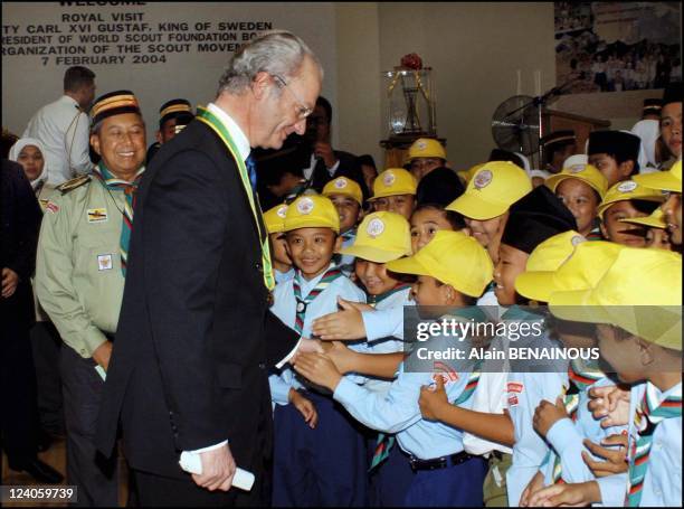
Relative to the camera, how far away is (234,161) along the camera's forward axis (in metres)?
2.06

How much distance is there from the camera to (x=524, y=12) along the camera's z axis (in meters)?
7.98

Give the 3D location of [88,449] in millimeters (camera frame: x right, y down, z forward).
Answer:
(-1011, 777, 3240)

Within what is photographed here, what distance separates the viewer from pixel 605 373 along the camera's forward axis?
86.1 inches

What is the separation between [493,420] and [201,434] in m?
0.96

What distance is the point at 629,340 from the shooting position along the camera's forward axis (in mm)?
1830

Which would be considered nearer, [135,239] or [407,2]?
[135,239]

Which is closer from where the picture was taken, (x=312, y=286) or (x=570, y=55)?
(x=312, y=286)

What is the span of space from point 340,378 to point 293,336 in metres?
0.21

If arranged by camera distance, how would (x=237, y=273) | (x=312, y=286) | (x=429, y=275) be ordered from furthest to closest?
(x=312, y=286), (x=429, y=275), (x=237, y=273)

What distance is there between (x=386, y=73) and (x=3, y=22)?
12.6ft

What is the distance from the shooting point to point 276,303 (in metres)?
3.38

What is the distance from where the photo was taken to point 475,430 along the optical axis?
2.46 metres

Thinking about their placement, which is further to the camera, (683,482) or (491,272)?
(491,272)

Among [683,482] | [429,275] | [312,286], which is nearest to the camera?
[683,482]

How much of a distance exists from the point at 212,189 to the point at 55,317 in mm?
1384

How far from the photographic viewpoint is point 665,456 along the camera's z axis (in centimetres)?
169

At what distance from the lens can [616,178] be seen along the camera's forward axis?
4.21m

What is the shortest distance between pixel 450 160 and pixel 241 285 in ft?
21.3

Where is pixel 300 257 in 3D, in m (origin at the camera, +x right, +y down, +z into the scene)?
(-0.17, 0.01, 3.33)

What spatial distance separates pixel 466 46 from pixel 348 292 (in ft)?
17.7

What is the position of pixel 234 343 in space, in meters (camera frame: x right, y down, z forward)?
(-0.27, 0.22, 2.02)

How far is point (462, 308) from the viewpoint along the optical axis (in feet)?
8.89
